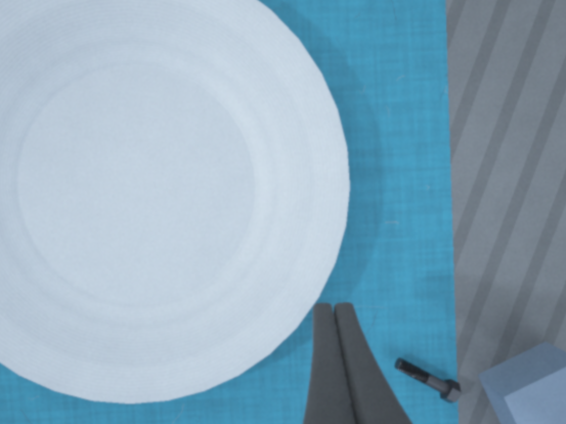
Centering the claw on the block means moving it 9.9 cm to the right and 5.7 cm down.
The z-distance from the camera to the block is 17.4 cm.
Laterally, the plate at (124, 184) lies away from the gripper tips by 9.0 cm to the left.
My fingers reach the bolt once I move 5.1 cm to the right, 5.5 cm down and 1.7 cm forward.
Only counting the approach direction, the plate is forward of the fingertip plane by 5.8 cm.
The forward offset of the surface at (100, 341) from the gripper's fingertips along the approach axis is 2.2 cm.
Depth-wise, along the approach, the surface at (8, 222) lies in front of the fingers by 4.8 cm.
Relative to the gripper, the surface at (100, 341) is on the left.
